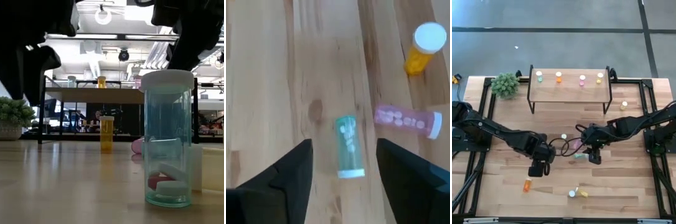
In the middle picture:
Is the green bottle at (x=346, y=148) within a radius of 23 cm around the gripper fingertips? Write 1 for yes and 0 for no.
1
